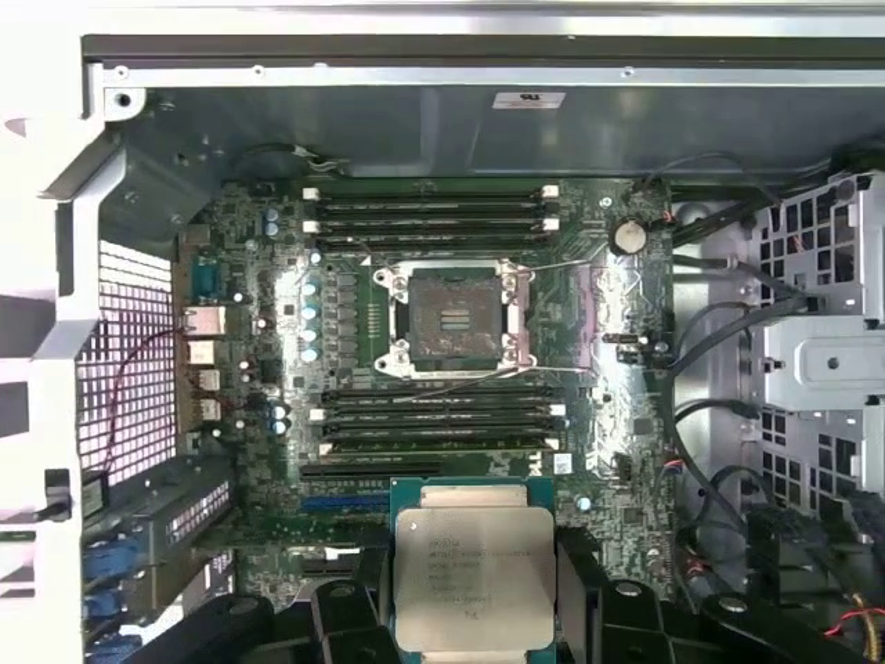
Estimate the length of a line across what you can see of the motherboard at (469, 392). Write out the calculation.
Real size ≈ 29.6 cm
Edge pixels: (192, 392), (657, 392)
Size in pixels = 657 - 192 = 465 px
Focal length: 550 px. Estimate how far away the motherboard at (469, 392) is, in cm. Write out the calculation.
Distance from the camera = focal length · real size / size in pixels = 550 · 29.6 / 465 = 35.0 cm
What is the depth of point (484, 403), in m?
0.354
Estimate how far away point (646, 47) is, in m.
0.206
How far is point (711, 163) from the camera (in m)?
0.339
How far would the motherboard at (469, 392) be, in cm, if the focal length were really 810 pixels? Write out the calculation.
Distance from the camera = focal length · real size / size in pixels = 810 · 29.6 / 465 = 51.6 cm
